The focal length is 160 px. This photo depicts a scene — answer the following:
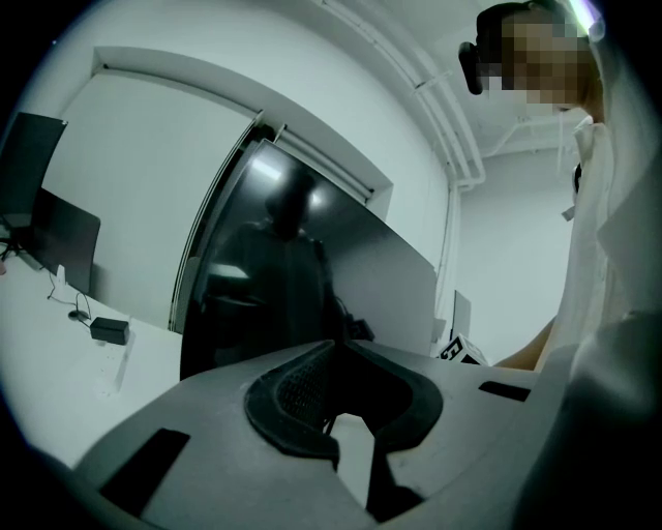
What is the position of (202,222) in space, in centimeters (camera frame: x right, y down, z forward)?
(-58.5, -18.4, 55.3)

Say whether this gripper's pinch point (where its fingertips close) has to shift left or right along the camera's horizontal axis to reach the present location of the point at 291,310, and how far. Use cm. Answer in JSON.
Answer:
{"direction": "left", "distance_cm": 5.5}

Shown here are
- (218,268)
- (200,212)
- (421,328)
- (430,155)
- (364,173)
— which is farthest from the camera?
(430,155)

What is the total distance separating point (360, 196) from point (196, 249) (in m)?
1.02

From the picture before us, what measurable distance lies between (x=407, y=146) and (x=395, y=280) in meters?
1.30

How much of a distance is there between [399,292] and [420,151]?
1.55 metres

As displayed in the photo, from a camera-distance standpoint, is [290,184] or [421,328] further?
[421,328]

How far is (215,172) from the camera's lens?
518mm

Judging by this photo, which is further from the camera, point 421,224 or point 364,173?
point 421,224

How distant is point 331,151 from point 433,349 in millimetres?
1882

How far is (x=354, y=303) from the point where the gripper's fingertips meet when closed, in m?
0.13

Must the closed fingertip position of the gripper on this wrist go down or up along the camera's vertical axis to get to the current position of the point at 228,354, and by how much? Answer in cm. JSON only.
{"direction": "down", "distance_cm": 4.1}

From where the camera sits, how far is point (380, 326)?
274 mm

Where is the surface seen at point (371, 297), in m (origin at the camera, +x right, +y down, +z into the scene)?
(0.063, 0.059, 0.266)

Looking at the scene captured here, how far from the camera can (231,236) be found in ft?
0.48

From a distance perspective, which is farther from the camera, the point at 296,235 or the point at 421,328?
the point at 421,328

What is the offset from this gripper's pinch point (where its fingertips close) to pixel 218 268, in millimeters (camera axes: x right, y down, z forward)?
(-126, -49, 27)

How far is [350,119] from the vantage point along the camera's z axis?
69.5 centimetres

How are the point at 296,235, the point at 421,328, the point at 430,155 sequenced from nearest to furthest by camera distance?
the point at 296,235 → the point at 421,328 → the point at 430,155

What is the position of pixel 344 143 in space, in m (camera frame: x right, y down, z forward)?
(0.050, -0.645, 0.716)

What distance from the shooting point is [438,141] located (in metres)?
1.29

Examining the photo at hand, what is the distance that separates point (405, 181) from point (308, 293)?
1.19 meters

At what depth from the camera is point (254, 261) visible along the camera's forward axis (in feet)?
0.52

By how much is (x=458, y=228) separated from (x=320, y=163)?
1776 mm

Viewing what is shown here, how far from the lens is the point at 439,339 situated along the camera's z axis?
1.33m

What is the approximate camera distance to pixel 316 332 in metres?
0.17

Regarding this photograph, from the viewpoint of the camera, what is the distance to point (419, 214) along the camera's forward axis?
1153mm
